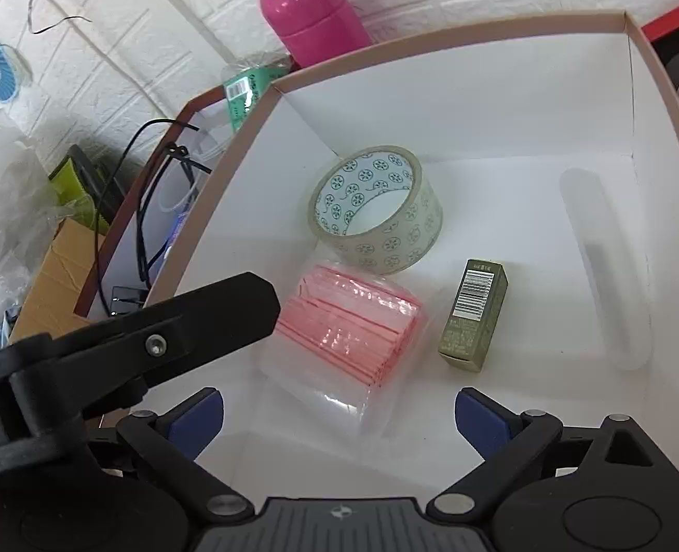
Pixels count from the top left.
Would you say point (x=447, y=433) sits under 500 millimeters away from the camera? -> Yep
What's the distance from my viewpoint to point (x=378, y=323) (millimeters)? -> 221 millimeters
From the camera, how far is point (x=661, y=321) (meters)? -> 0.157 meters
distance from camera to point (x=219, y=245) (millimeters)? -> 252 millimeters
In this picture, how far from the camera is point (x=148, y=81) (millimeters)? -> 424 millimeters
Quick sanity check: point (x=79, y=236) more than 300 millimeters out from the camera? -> Yep
